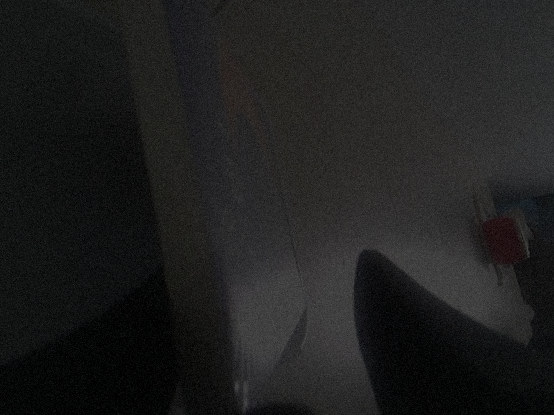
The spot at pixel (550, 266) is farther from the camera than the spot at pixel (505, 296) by 71.7 centimetres.
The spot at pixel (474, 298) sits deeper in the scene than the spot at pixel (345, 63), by 31.1 centimetres.
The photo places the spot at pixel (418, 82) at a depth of 100.5 centimetres.
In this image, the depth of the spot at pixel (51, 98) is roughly 18.6 centimetres.
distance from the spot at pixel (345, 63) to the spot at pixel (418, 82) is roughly 49.7 centimetres
